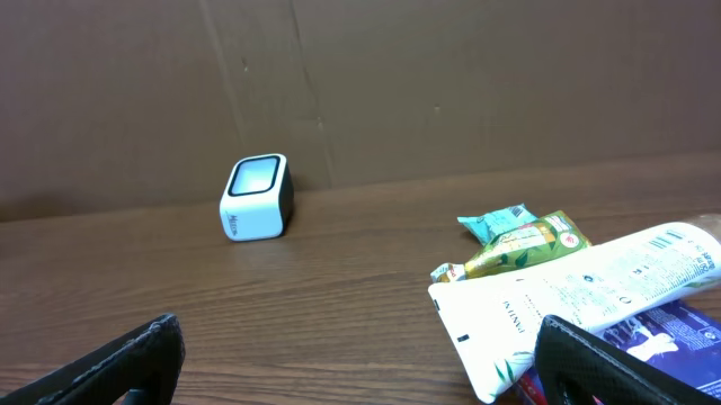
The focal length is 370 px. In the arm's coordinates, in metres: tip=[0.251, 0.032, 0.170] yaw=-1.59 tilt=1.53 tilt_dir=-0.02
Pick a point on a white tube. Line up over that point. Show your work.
White tube: at (586, 287)
Spot straight below the gripper: below the image
Offset right in the image ≈ 0.133 m
Offset up in the image ≈ 0.118 m
Image right, in the arm's axes = (cos(yaw), sin(yaw)) = (cos(-1.59), sin(-1.59)) = (-0.019, -1.000)
Image up, in the arm's axes = (-sin(yaw), cos(yaw)) = (1.000, -0.019)
Move = offset right * image right + offset up * image up = 0.133 * (-0.019, -1.000) + 0.118 * (1.000, -0.019) = (0.115, -0.135) m
Target = tip + move = (0.251, 0.032) + (0.115, -0.135) = (0.366, -0.103) m
Length of the move = sqrt(0.115^2 + (-0.135)^2) = 0.177 m
Lined up before the move (within 0.02 m)? 0.177 >= 0.02, so no
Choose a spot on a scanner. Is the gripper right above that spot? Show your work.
Scanner: at (257, 198)
Spot straight below the gripper: below the image
Offset right in the image ≈ -0.163 m
Offset up in the image ≈ 0.386 m
Image right, in the arm's axes = (cos(yaw), sin(yaw)) = (cos(-1.59), sin(-1.59)) = (-0.019, -1.000)
Image up, in the arm's axes = (-sin(yaw), cos(yaw)) = (1.000, -0.019)
Move = offset right * image right + offset up * image up = -0.163 * (-0.019, -1.000) + 0.386 * (1.000, -0.019) = (0.389, 0.156) m
Target = tip + move = (0.251, 0.032) + (0.389, 0.156) = (0.640, 0.188) m
Length of the move = sqrt(0.389^2 + 0.156^2) = 0.419 m
Lined up (within 0.02 m)? 0.419 >= 0.02, so no
